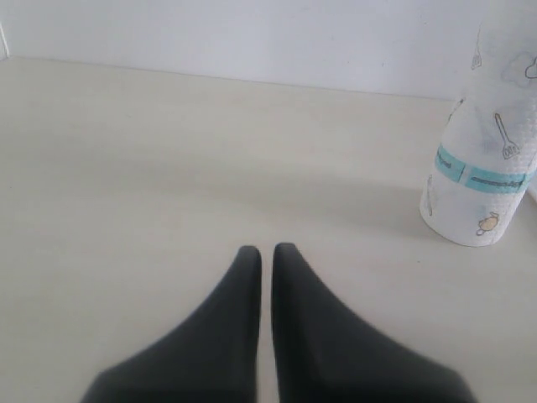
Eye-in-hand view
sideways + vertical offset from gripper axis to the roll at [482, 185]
The gripper should go 0.181 metres to the right and 0.054 metres down.
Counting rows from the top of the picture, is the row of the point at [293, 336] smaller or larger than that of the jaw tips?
The row number is larger for the point at [293, 336].
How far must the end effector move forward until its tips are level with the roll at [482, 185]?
Estimated 0.228 metres.
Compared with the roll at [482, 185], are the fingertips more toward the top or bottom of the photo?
The fingertips are closer to the bottom edge than the roll at [482, 185].
